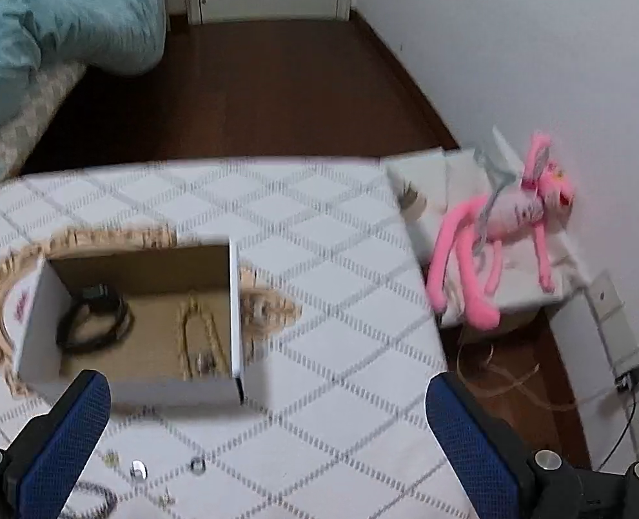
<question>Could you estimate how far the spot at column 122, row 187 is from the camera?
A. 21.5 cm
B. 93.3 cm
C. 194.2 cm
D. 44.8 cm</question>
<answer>D</answer>
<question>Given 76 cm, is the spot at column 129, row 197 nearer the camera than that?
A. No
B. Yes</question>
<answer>B</answer>
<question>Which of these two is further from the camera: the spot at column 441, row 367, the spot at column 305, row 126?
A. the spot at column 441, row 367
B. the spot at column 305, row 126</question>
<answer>B</answer>
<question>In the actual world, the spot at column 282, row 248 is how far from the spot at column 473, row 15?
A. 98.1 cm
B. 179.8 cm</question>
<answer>A</answer>
